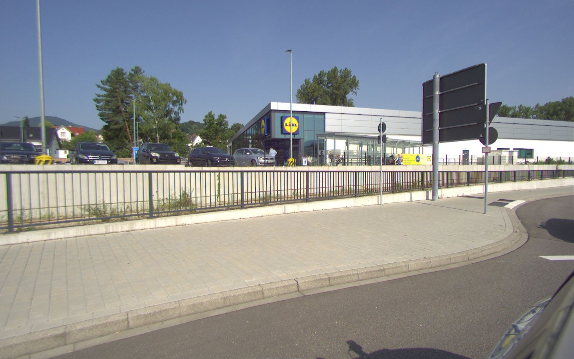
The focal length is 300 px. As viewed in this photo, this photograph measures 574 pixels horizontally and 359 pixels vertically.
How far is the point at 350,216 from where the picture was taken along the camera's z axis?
28.4 ft

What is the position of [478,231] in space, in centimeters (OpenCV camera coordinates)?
(467, 127, 709)

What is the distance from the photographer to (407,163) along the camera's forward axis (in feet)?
92.9

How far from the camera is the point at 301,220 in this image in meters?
8.09

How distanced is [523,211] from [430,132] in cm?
501

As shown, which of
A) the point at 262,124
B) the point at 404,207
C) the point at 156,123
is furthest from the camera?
the point at 156,123

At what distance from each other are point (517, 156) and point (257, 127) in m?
35.2

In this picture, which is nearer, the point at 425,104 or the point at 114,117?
the point at 425,104

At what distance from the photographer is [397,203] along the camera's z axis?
1211cm

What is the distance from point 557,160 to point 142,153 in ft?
173

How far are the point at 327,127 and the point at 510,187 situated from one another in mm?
18883

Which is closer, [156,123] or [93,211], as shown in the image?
[93,211]

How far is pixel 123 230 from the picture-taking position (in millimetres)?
6498

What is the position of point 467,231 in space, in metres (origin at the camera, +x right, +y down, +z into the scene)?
(4.41, 1.26, 7.10)

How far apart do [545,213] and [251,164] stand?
14.4m

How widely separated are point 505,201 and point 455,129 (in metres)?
4.28

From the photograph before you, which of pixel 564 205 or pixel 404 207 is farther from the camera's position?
pixel 564 205

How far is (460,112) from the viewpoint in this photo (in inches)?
504

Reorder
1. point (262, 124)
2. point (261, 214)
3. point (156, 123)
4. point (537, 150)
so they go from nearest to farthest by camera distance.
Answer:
1. point (261, 214)
2. point (262, 124)
3. point (537, 150)
4. point (156, 123)

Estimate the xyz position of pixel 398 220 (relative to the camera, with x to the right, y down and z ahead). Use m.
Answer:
(3.23, 1.19, 8.27)

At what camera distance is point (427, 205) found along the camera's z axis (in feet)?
39.0

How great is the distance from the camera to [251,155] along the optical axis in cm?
2160

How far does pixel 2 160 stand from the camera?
39.4 feet
